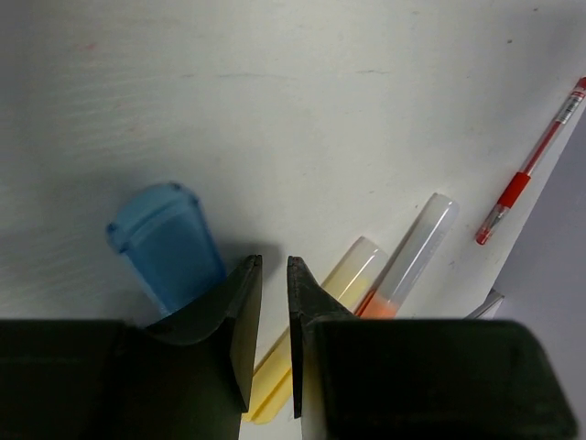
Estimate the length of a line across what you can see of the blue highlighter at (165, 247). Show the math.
Actual size ≈ 2.7 cm
Edges: (137, 270), (205, 217)
Size in pixels = √((205 - 137)² + (270 - 217)²) = 86 px
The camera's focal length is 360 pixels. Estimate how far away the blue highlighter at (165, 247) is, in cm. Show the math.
Depth = focal length × actual size / size in pixels = 360 × 2.7 / 86 = 11.3 cm
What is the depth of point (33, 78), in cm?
7.7
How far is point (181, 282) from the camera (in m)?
0.12
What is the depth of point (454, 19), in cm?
15.2
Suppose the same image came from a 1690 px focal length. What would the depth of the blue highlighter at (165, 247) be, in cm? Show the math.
Depth = focal length × actual size / size in pixels = 1690 × 2.7 / 86 = 53.1 cm
